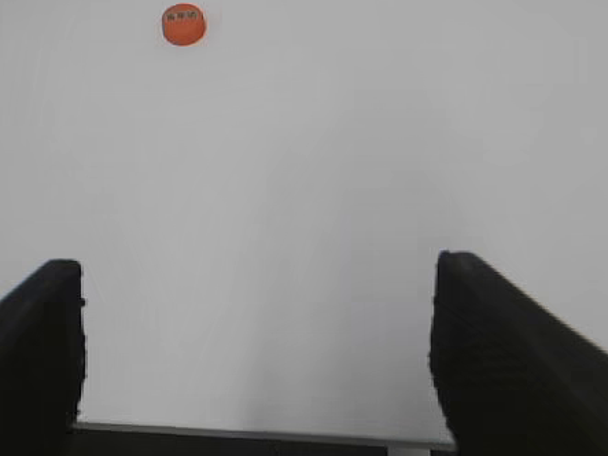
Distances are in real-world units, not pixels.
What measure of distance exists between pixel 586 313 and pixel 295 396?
0.536 feet

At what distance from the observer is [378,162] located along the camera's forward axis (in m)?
0.42

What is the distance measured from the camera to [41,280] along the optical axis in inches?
4.16

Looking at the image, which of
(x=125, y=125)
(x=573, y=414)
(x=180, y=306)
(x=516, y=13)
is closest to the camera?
(x=573, y=414)

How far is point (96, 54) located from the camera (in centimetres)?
44.7

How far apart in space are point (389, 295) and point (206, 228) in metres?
0.11

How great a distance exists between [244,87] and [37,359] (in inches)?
14.16

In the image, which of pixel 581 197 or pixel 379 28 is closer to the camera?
pixel 581 197

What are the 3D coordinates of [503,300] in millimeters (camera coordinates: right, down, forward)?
(29, 10, 101)

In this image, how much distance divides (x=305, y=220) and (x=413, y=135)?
3.64 inches

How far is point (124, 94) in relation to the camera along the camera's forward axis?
17.05 inches

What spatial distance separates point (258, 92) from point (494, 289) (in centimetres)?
35.2

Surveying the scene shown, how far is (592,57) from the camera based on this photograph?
1.511 feet

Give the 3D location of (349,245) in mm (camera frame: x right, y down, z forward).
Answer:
(26, 10, 392)

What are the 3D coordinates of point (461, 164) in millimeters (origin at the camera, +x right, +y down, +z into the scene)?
(97, -40, 419)

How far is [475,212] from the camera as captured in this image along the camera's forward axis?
0.41m

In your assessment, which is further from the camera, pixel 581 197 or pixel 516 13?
pixel 516 13

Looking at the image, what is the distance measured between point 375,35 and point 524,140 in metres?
0.12

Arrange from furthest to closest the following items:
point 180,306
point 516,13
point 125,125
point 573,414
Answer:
point 516,13 → point 125,125 → point 180,306 → point 573,414

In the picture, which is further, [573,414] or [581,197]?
[581,197]

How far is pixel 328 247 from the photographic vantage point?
1.283 ft

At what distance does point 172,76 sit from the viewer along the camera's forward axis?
1.449ft

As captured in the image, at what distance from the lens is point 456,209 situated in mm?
405
